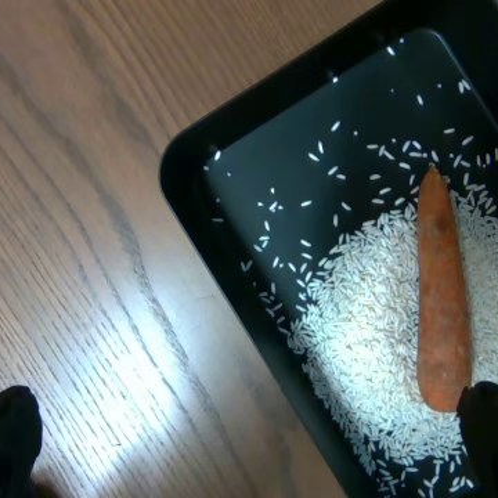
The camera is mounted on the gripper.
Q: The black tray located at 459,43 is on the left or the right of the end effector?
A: Right!
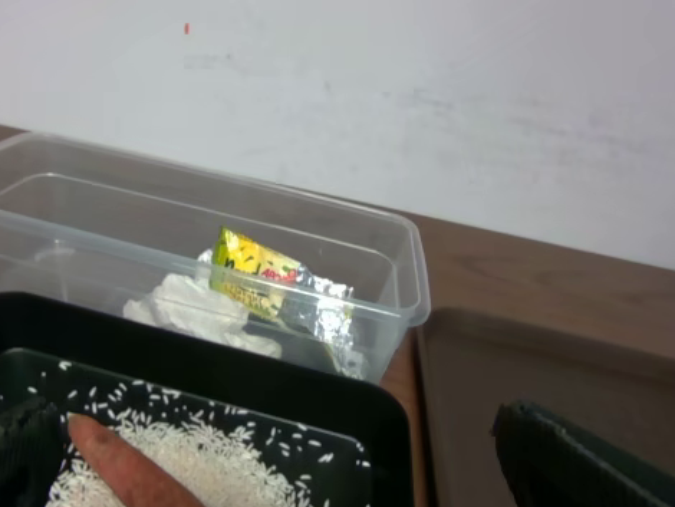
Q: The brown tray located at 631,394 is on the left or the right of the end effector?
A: Right!
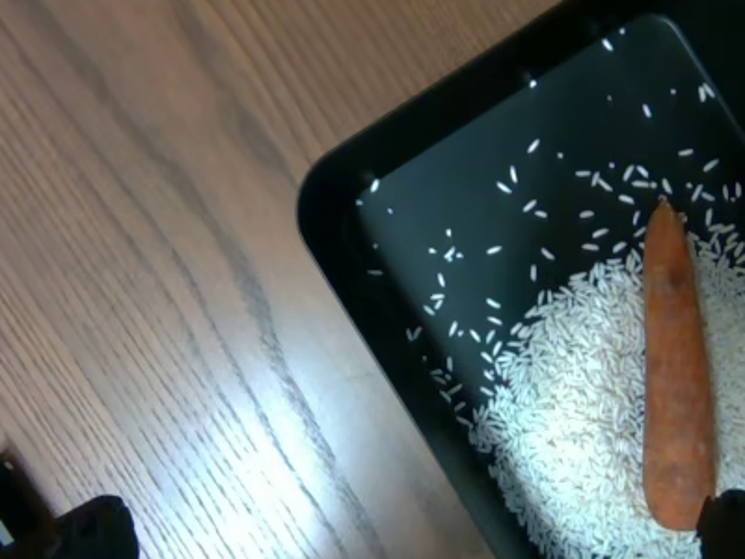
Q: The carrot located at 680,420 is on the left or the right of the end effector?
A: Right!
